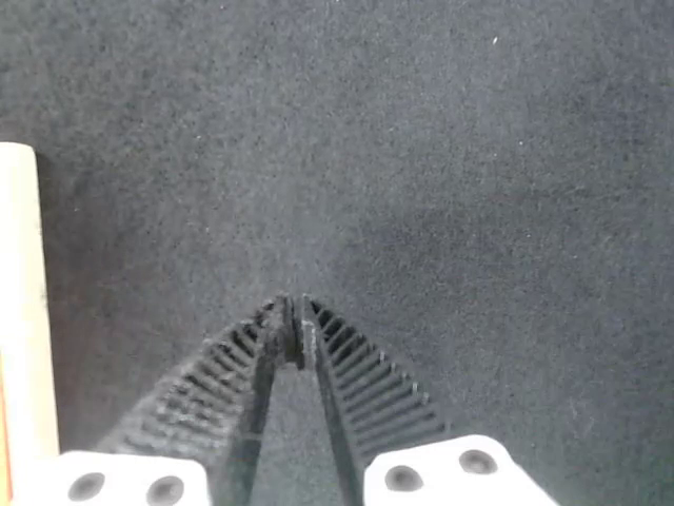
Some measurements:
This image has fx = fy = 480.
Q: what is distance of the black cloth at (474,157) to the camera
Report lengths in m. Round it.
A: about 0.14 m
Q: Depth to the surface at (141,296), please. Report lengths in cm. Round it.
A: about 15 cm
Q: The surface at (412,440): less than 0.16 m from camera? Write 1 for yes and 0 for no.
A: 1
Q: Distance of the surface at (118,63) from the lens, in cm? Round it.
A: about 15 cm
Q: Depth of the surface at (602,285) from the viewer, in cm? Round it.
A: about 14 cm
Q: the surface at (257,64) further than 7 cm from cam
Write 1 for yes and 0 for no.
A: 1
